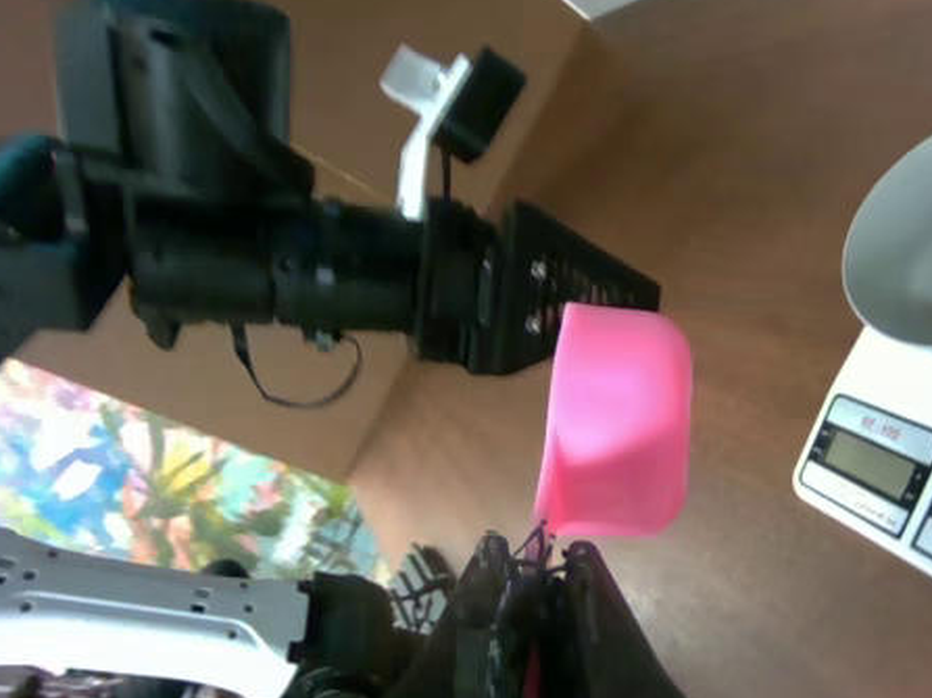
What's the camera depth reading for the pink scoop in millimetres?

Roughly 106mm.

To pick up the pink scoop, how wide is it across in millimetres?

22mm wide.

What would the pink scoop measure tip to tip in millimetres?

Looks like 37mm.

